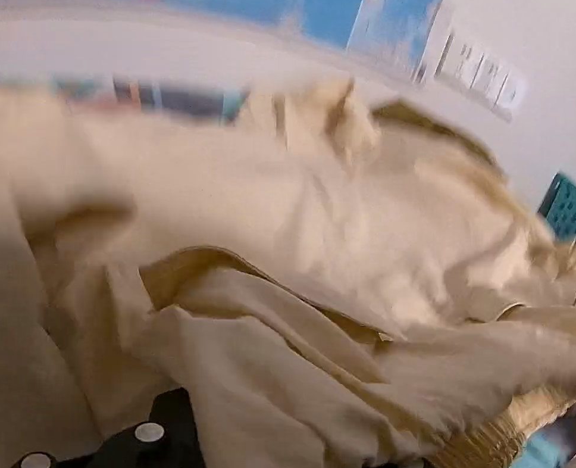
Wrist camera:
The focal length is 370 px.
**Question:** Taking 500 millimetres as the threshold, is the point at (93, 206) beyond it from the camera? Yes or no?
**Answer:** No.

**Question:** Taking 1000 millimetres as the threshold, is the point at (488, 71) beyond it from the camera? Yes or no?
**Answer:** No.

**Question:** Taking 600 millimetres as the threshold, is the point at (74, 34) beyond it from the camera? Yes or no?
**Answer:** No.

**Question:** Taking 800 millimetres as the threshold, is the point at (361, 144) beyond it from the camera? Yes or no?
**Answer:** No.

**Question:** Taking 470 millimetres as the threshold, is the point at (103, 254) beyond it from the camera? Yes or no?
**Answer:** No.

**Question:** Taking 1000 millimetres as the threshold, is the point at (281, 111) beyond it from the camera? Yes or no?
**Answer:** No.

